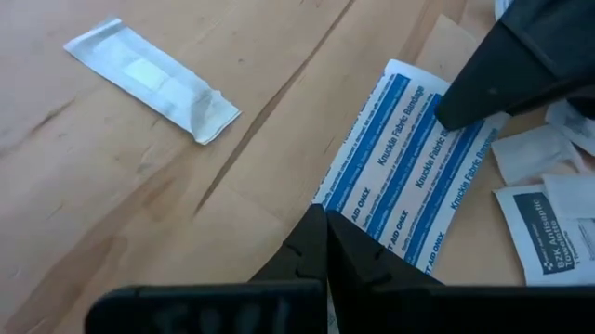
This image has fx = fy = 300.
point (440, 144)/point (182, 95) closer to camera: Point (182, 95).
the blue-striped bandage strip at pixel (418, 176) depth (from camera): 12.8 centimeters.
point (384, 240) camera depth: 11.6 centimeters.
3D dist point (440, 144) to the blue-striped bandage strip at pixel (418, 176): 2.0 centimeters.
viewer distance to point (284, 112): 12.0 centimeters.
depth to point (333, 162): 12.0 centimeters.
